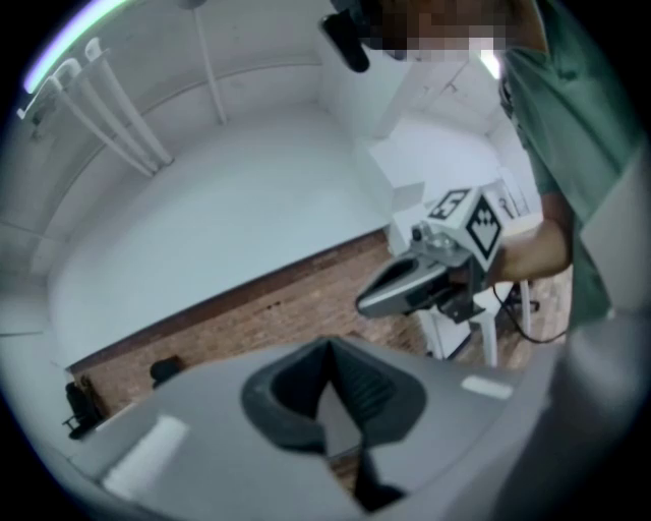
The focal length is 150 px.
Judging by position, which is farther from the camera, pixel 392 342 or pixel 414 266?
pixel 392 342

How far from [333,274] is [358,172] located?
922mm

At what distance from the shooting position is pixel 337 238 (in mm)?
1075

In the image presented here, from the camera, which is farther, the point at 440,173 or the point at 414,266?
the point at 440,173

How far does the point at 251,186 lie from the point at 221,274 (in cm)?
67.9

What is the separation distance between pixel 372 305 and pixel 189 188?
5.018ft

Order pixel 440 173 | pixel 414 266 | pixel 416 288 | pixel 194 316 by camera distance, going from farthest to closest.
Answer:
pixel 440 173 → pixel 194 316 → pixel 414 266 → pixel 416 288

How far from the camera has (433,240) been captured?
15.2 centimetres

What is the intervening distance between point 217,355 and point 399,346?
150.2 centimetres

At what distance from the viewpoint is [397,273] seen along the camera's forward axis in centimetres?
19.7

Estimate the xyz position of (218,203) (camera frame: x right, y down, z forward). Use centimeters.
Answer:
(-79.9, -43.1, 96.1)

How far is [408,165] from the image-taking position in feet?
3.542

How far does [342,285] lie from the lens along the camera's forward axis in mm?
1173

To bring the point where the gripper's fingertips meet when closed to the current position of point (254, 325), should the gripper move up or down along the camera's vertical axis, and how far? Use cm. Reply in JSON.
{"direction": "down", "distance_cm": 41.7}

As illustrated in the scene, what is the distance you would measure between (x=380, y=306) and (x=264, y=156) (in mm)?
1440

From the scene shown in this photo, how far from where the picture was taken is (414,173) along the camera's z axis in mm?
1075

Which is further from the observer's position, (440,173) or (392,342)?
(440,173)

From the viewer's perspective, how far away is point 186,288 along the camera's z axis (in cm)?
82.8

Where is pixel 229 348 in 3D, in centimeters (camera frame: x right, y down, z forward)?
(-71.9, 65.8, 93.9)

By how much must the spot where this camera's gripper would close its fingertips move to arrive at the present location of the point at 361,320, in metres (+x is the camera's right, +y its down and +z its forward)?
(0.280, 0.421, 1.044)

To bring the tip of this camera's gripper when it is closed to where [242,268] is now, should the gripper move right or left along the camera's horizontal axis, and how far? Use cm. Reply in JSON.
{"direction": "left", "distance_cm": 55.0}

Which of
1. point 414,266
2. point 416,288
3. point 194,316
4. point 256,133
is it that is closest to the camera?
point 416,288

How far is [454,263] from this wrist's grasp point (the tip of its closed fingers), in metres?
0.126

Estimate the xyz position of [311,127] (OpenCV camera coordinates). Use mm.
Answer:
(-137, -1331, 1238)

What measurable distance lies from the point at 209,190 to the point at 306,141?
3.100ft

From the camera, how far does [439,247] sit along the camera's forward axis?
0.473ft

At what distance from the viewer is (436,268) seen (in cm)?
13.4
